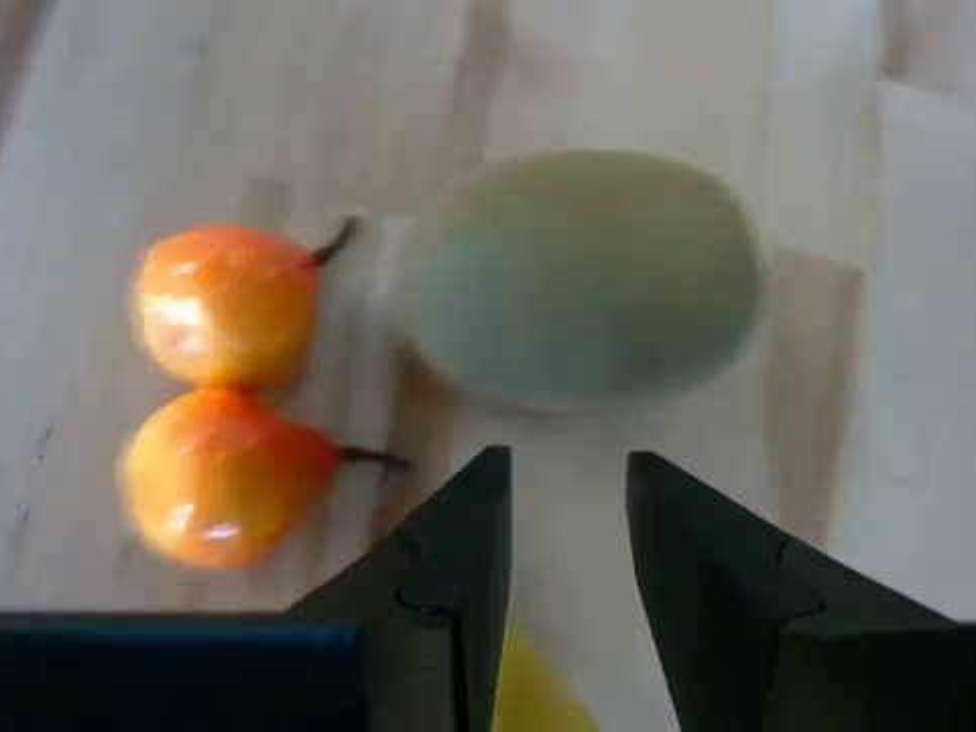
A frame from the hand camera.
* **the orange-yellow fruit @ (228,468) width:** 2.9 centimeters.
